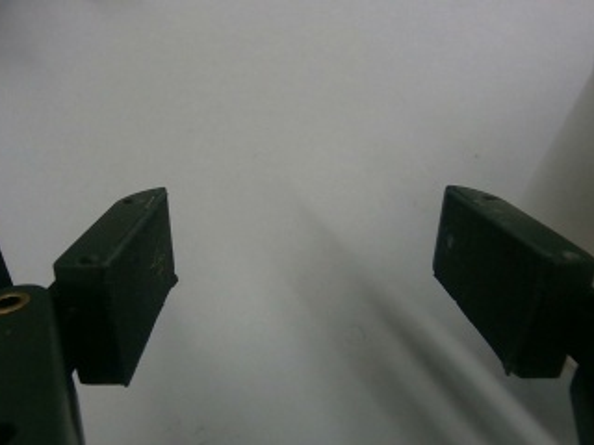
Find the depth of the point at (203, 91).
About 20.7 cm
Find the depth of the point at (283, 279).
About 15.3 cm
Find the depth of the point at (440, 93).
About 18.6 cm
